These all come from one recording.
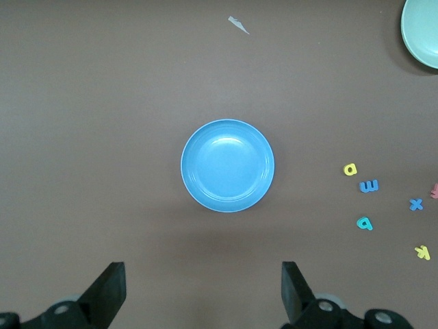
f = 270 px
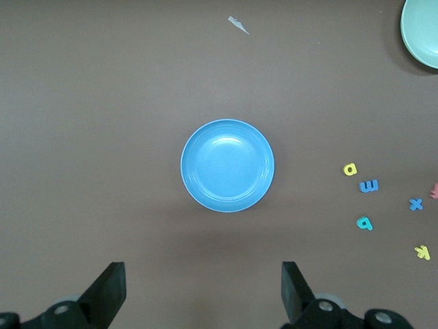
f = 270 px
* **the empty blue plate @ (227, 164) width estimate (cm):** 20
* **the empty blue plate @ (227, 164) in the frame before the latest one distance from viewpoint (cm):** 58
